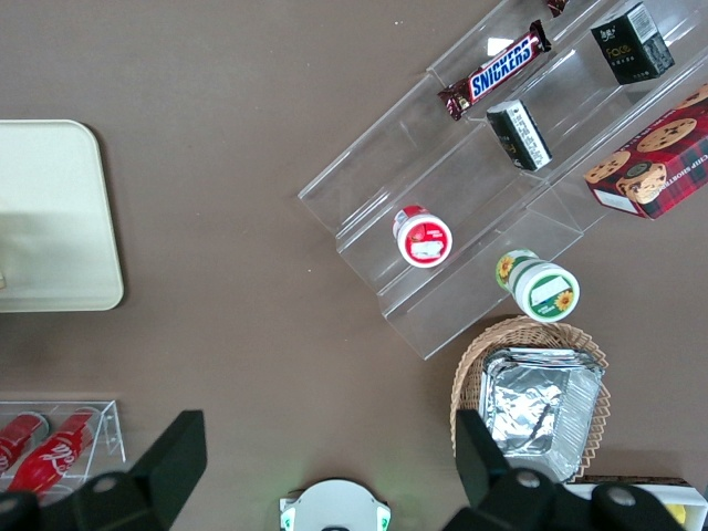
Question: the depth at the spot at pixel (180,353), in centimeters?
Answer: 64.8 centimeters

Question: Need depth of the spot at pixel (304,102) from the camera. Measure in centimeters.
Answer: 54.7 centimeters

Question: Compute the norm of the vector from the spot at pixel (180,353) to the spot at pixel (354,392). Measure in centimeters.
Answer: 26.5 centimeters

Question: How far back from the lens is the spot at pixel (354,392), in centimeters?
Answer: 67.5 centimeters

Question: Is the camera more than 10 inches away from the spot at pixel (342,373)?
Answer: yes

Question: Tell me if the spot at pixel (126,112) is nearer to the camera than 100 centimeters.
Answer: yes

